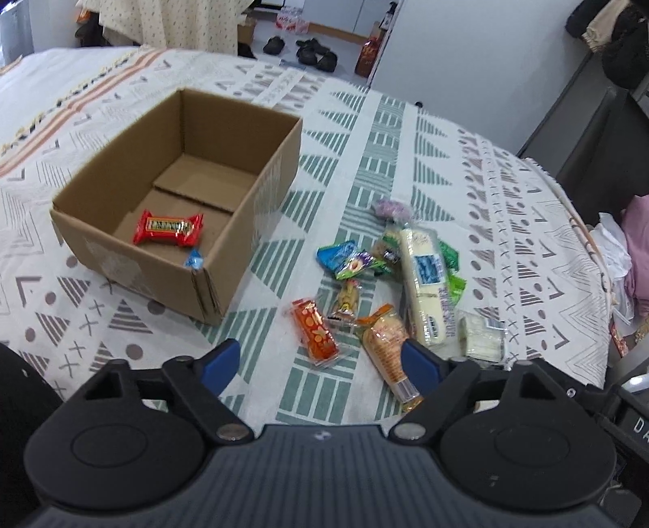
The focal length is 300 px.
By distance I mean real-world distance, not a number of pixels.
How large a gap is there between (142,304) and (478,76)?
5.481 feet

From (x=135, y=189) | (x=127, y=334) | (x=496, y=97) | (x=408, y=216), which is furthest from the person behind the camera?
(x=496, y=97)

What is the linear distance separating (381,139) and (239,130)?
10.46 inches

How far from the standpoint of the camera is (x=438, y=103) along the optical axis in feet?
4.475

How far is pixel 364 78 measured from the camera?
1.608 m

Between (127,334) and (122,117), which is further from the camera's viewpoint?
(122,117)

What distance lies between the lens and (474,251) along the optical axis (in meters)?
0.374

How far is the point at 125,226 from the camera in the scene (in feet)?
0.871

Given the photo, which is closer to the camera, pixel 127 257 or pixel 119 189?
pixel 127 257

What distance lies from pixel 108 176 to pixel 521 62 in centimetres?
169.4

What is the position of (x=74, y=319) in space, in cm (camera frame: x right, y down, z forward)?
(-24.0, 4.7, 21.6)

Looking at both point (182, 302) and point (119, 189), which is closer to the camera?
point (182, 302)

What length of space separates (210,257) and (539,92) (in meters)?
1.742

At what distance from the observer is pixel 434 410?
0.066 meters

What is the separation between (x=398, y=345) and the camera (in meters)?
0.249

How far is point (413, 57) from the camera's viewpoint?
120.6 centimetres

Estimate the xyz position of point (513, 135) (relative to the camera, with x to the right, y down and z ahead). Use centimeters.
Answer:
(108.1, -75.7, 132.2)

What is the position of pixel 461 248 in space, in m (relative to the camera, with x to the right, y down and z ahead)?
(0.186, -0.029, 0.371)

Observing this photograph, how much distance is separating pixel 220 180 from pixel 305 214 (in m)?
0.107

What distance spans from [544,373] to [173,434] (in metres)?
0.106

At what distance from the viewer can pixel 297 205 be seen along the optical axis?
339mm

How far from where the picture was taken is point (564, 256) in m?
0.409

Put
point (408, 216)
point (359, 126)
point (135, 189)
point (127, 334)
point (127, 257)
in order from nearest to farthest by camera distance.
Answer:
point (127, 257), point (127, 334), point (135, 189), point (408, 216), point (359, 126)
